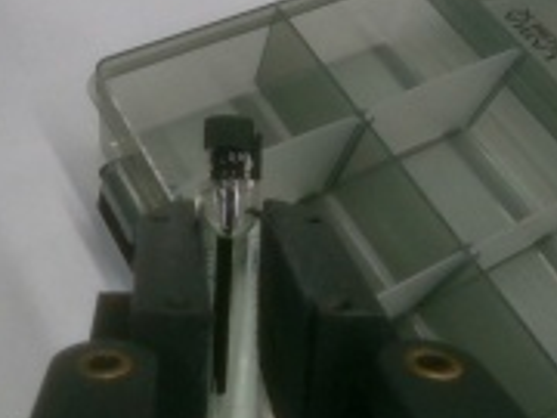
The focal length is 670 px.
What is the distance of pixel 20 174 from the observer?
0.210m

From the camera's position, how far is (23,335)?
18.5 cm

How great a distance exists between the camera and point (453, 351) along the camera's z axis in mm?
77

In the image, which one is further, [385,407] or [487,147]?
[487,147]

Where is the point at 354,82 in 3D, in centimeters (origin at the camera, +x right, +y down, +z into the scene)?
(2.7, -4.8, 26.2)

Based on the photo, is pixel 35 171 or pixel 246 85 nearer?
pixel 35 171

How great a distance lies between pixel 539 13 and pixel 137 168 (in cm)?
19.6

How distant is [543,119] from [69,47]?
0.165m

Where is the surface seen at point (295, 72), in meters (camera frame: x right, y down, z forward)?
(0.005, -0.044, 0.220)

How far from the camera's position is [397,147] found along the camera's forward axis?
24.0cm

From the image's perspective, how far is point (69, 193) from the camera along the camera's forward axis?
0.695 ft

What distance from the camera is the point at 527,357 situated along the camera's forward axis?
181mm

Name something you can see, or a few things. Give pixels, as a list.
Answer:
- small glass vial [230, 224]

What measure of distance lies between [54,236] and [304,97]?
9.2 centimetres

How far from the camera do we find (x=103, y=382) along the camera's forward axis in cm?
6.6

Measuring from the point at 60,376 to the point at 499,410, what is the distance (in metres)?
0.043

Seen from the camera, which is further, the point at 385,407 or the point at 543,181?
the point at 543,181

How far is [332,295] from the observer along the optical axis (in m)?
0.079
